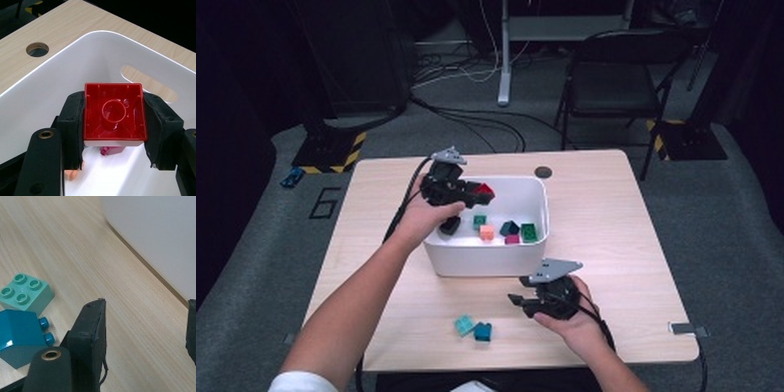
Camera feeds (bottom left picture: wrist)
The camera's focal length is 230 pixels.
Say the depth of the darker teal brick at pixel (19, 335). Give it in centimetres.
15.9 cm.
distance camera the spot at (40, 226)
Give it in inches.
11.1 in.
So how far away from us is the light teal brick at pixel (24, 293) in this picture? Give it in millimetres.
188 mm.
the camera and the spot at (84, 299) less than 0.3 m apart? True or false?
True.
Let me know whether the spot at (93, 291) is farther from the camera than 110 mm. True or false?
True.
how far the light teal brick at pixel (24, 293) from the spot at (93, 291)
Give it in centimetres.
5.9 cm.
